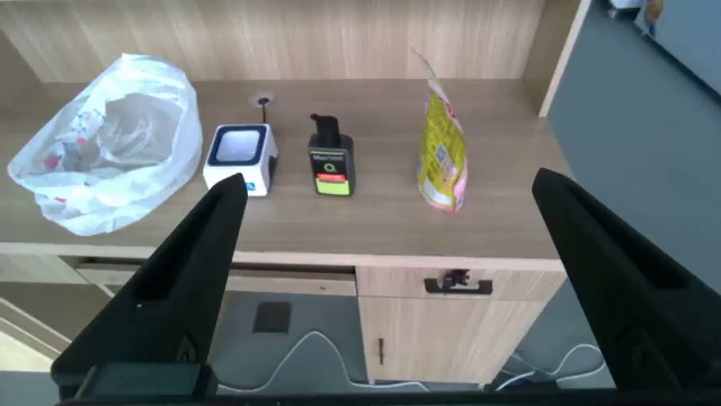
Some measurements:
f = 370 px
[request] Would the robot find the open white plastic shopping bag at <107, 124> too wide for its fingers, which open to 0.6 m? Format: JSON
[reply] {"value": false}
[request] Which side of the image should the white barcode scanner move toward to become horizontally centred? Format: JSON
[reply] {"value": "right"}
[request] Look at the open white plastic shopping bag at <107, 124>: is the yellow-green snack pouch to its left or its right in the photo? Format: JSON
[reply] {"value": "right"}
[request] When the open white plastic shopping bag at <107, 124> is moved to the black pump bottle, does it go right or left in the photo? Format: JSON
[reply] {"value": "right"}
